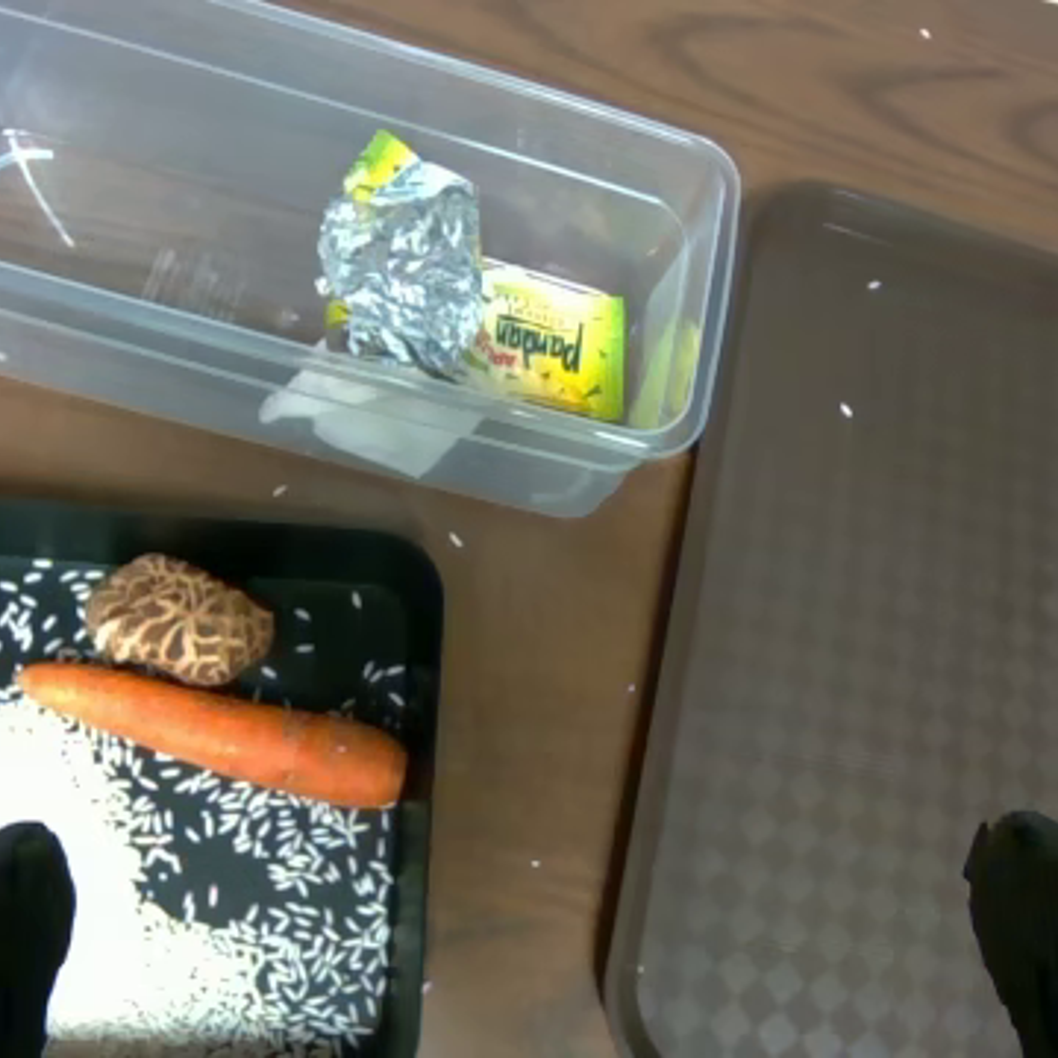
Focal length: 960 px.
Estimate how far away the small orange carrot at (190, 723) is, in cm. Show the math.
Real size ≈ 13.8 cm
Edge pixels: (20, 681), (402, 777)
Size in the image = √((402 - 20)² + (777 - 681)²) = 394 px
Distance = focal length · real size / size in the image = 960 · 13.8 / 394 = 33.6 cm
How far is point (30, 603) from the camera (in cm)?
34.7
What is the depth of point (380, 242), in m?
0.352
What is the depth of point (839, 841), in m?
0.371
